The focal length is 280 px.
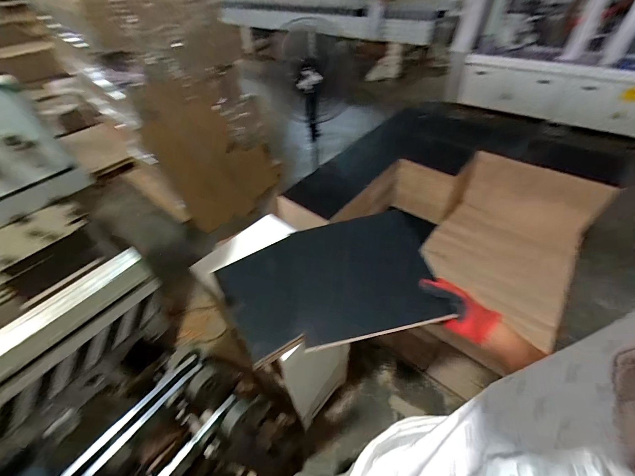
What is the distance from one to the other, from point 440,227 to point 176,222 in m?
2.053

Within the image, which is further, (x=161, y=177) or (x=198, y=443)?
(x=161, y=177)

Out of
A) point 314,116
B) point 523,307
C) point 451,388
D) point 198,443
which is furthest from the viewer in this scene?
point 314,116

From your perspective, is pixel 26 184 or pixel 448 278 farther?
pixel 448 278

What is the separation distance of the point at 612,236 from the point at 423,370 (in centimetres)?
110.1

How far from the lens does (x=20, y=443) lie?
0.441 m

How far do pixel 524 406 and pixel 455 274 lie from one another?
49.13 inches

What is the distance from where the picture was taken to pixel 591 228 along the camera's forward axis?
134.6cm

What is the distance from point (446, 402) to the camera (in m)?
1.271

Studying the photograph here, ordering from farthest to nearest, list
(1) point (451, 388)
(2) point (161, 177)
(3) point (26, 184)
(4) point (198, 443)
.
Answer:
(2) point (161, 177)
(1) point (451, 388)
(4) point (198, 443)
(3) point (26, 184)

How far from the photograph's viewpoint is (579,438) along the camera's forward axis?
0.162m

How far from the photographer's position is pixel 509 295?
4.317ft

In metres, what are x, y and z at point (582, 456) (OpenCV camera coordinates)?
(0.140, 0.115, 0.147)

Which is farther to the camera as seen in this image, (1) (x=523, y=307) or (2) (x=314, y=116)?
(2) (x=314, y=116)

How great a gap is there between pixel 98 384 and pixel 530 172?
1.826 m

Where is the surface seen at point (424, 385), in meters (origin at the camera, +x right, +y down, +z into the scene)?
(0.510, 0.703, 1.328)

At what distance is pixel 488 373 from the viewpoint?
1036mm

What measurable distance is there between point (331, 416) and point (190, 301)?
977 mm

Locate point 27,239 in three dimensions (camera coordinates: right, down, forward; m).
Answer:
(-0.385, 0.002, 0.370)

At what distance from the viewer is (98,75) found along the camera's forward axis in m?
1.845

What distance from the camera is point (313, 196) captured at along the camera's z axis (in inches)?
59.40

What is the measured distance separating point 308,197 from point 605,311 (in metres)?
1.633

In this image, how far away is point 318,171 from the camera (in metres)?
1.374
